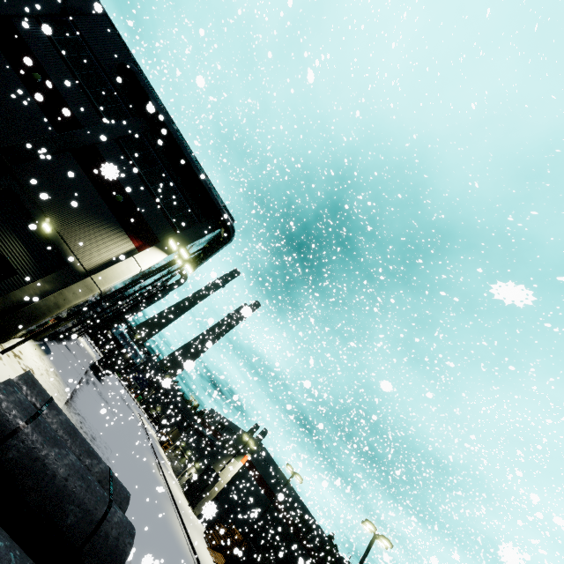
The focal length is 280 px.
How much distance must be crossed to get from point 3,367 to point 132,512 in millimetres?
10525

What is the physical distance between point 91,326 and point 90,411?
23337 mm

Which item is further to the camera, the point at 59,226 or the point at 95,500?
the point at 59,226

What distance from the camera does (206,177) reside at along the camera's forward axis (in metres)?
20.9

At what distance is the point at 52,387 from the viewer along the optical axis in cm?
1689

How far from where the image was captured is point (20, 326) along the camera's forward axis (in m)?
7.00

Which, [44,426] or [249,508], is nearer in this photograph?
[44,426]

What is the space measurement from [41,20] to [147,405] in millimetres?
84164

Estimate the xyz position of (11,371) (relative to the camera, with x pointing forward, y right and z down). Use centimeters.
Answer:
(1284, -1233, 407)

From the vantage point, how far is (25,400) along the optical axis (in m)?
3.04

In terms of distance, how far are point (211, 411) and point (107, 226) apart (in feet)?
164

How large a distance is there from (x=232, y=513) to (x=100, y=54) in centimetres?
4818

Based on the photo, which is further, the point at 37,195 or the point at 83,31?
the point at 83,31

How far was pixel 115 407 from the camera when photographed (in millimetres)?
37125

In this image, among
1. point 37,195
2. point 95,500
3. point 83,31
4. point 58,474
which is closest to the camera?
point 58,474

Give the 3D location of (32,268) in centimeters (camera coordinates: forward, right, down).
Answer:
(1527, -1352, -74)

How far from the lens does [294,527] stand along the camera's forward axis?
131ft

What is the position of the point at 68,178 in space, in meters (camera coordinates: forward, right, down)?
(16.50, -12.50, -6.06)

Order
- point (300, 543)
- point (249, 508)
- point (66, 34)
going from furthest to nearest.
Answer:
point (300, 543), point (249, 508), point (66, 34)

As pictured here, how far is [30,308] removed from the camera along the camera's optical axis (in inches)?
572

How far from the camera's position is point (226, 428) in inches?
1889

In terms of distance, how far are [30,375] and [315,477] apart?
31.3ft

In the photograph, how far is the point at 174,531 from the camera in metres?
21.1
